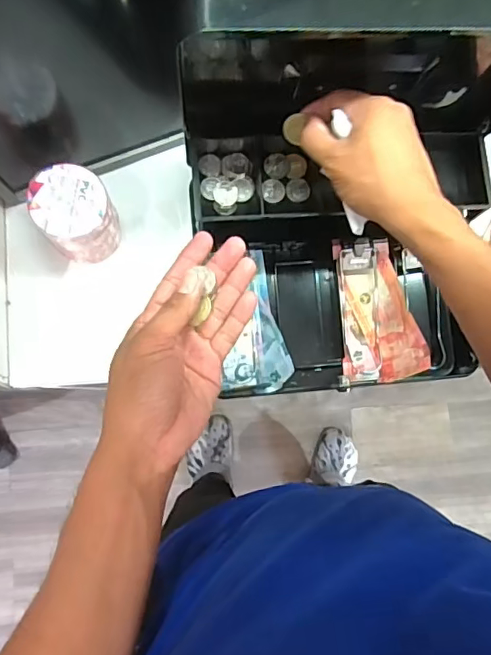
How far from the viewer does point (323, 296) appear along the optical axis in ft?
2.001

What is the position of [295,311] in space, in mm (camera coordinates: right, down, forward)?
(60, -18, 609)

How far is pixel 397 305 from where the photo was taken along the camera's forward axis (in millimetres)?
598

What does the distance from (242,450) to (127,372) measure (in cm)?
110.4

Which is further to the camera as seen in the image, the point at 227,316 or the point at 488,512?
the point at 488,512

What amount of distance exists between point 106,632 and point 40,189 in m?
0.383

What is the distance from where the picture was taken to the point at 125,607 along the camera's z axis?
1.100 ft

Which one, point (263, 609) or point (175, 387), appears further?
point (175, 387)

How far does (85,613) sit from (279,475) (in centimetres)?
110.9

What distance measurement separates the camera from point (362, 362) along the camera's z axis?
1.985 feet

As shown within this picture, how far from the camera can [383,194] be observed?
0.385 m

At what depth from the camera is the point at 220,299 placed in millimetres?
400

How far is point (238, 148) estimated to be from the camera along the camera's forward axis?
524mm

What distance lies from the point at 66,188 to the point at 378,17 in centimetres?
31.2

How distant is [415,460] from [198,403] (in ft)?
3.985

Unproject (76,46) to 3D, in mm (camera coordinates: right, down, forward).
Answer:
(-184, -309, 603)

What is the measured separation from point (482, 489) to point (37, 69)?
4.661 feet

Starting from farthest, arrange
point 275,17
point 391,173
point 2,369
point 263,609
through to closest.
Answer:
point 2,369 > point 391,173 > point 275,17 > point 263,609

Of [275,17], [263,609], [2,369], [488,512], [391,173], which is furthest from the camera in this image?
[488,512]

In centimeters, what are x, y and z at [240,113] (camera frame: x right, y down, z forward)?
(-0.4, -23.3, 58.3)

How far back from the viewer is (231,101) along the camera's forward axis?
0.578 meters

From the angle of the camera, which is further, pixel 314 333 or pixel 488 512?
pixel 488 512

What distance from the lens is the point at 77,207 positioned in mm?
510
